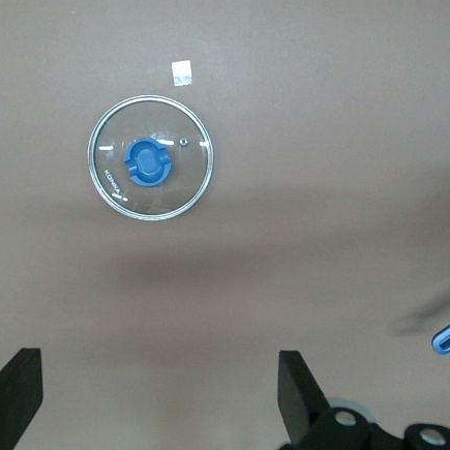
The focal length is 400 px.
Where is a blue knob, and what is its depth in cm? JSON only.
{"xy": [146, 155], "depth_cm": 50.3}
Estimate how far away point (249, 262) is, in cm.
58.8
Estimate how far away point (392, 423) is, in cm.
64.6
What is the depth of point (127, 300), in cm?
60.0
